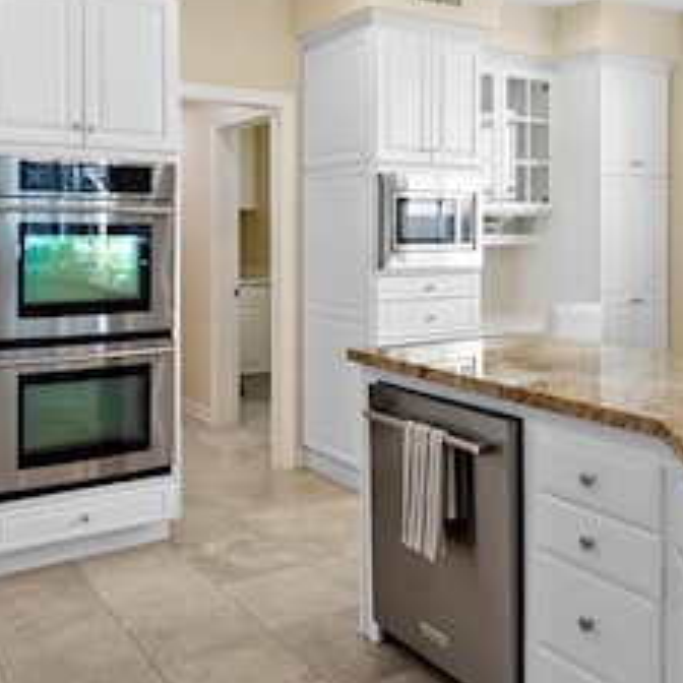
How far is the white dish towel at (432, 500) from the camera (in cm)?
225.0
